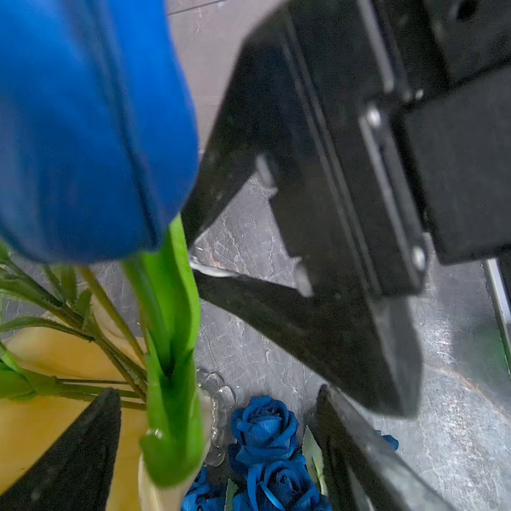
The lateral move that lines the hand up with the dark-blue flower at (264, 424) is 4 cm to the right.
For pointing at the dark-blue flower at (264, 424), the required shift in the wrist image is down.
